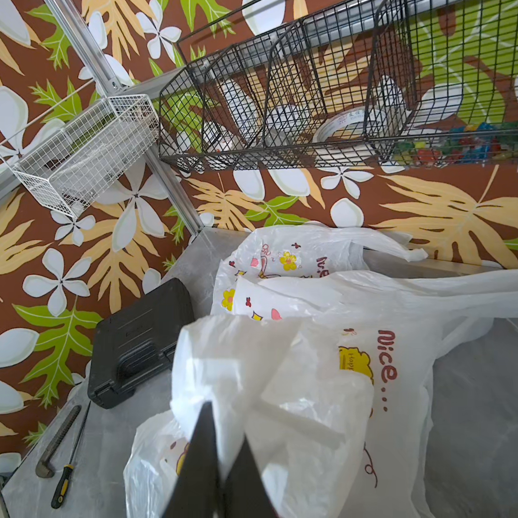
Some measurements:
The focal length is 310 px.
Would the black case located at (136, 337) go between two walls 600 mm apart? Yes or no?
Yes
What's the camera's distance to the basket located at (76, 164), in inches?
21.7 in
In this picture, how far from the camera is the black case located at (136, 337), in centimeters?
63.7 cm
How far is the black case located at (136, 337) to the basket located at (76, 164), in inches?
13.3 in
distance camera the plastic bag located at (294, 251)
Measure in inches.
24.9 in
